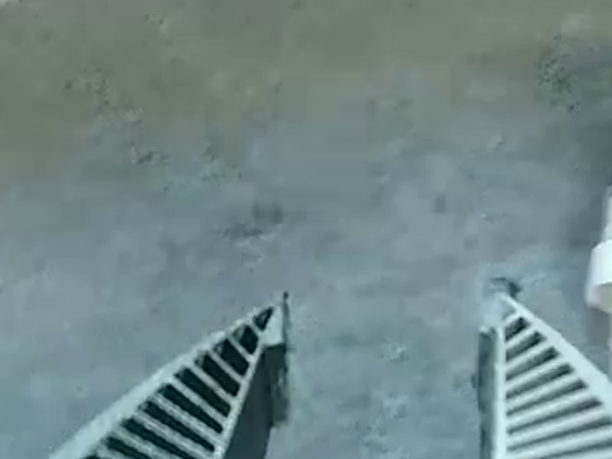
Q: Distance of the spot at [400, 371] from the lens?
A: 10.4 inches.
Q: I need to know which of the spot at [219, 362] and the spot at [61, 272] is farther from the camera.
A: The spot at [61, 272].
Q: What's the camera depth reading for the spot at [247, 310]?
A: 11.6 inches.
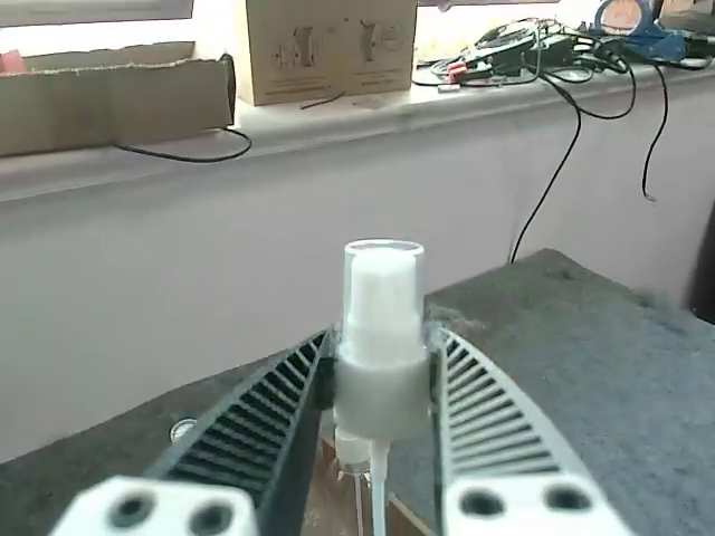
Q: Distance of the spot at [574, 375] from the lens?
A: 21.8 inches.
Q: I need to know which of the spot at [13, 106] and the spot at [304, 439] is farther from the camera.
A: The spot at [13, 106].
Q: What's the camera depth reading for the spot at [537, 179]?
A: 24.7 inches.
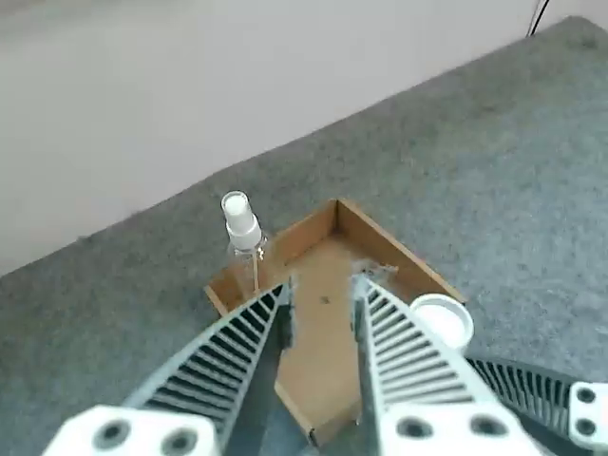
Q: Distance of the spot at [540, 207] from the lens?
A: 16.7 inches.
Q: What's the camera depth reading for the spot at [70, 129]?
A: 16.1 inches.
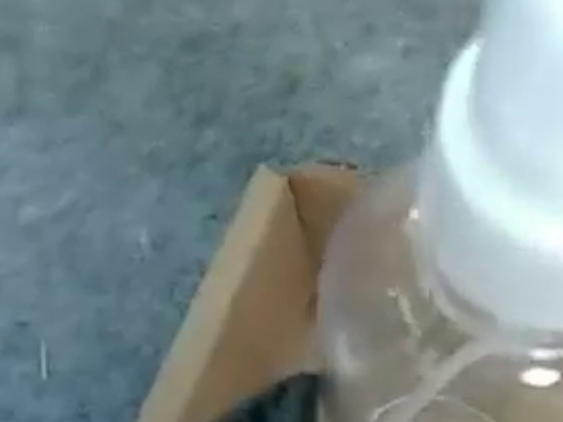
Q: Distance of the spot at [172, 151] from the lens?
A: 8.3 inches.
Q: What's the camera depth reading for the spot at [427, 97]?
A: 8.4 inches.
